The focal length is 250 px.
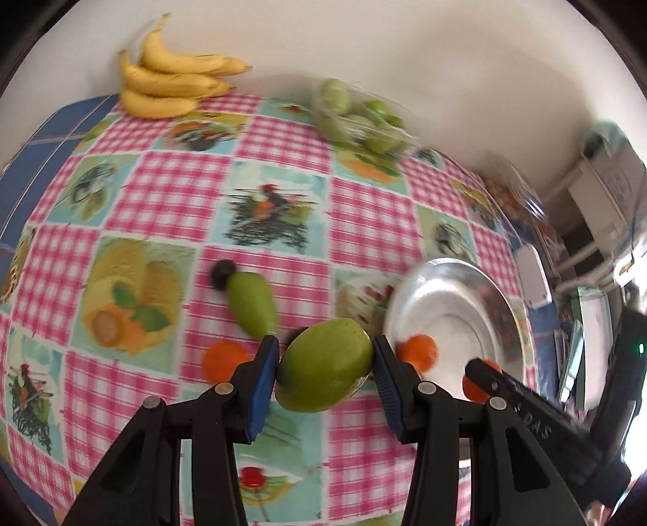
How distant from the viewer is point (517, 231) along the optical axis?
0.44 meters

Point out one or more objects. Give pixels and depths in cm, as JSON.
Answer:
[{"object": "dark plum", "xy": [223, 274], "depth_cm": 18.5}, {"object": "steel bowl", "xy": [500, 300], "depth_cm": 26.8}, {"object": "small orange", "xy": [225, 362], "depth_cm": 15.2}, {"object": "checked tablecloth", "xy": [170, 194], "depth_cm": 21.8}, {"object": "green mango", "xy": [326, 376], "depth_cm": 9.9}]

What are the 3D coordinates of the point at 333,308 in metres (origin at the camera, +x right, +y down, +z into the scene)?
(0.010, 0.028, 0.225)

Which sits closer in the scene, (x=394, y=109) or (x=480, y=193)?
(x=394, y=109)

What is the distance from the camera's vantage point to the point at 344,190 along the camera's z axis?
11.47 inches

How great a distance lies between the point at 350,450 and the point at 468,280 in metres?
0.24

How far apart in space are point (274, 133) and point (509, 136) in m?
0.52

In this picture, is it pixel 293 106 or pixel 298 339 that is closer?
pixel 298 339

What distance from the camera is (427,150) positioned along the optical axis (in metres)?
0.42

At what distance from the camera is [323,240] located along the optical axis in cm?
25.2

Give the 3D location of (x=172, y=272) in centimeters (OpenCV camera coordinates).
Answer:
(-13.2, -0.5, 19.1)

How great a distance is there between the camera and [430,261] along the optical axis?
241mm

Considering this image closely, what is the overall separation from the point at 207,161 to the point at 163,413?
0.908 ft

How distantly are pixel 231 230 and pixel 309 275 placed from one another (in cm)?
8.8

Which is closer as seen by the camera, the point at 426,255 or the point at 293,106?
the point at 426,255

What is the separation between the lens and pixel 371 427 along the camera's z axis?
187 millimetres

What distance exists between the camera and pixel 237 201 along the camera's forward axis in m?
0.24

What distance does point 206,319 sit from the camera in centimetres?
18.6
